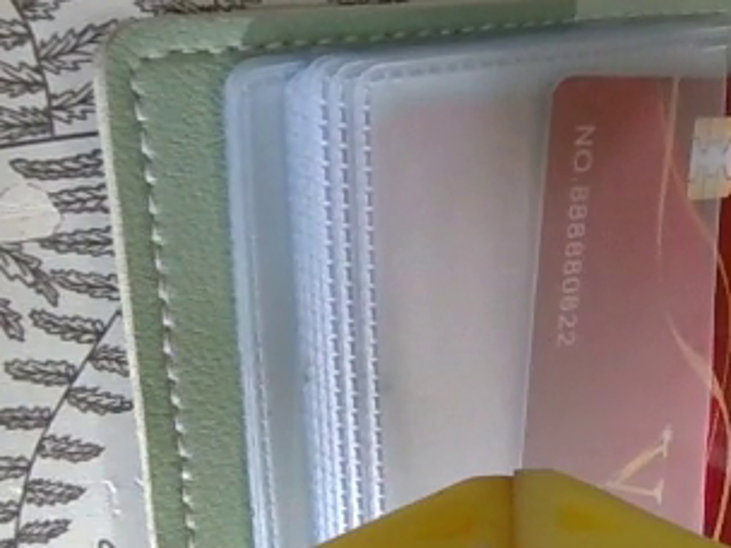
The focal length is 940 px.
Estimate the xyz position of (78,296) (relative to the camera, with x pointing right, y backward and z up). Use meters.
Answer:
(-0.029, -0.103, -0.002)

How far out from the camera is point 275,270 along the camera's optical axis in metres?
0.103

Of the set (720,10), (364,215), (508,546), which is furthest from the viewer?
(720,10)

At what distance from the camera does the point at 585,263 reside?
0.365 ft

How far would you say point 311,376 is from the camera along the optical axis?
105 millimetres

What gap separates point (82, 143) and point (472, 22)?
1.78 inches

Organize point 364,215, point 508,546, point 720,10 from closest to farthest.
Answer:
point 508,546 < point 364,215 < point 720,10

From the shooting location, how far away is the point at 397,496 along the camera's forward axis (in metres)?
0.111

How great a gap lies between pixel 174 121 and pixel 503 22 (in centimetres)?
4.0

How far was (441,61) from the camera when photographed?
0.318 feet

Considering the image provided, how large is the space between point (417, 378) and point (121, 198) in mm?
37

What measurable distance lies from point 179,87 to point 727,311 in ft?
0.257

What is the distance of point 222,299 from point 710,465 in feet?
0.242

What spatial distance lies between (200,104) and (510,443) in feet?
0.177

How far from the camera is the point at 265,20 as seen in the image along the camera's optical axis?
10.0 cm

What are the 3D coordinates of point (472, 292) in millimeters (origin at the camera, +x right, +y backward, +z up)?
(12, -106, -2)

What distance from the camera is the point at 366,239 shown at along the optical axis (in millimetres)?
99

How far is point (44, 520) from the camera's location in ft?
0.357

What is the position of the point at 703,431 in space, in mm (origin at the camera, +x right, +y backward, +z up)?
(47, -129, -22)

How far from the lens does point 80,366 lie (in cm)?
10.6

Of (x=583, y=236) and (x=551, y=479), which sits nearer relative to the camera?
(x=551, y=479)

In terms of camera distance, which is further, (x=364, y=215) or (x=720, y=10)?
(x=720, y=10)
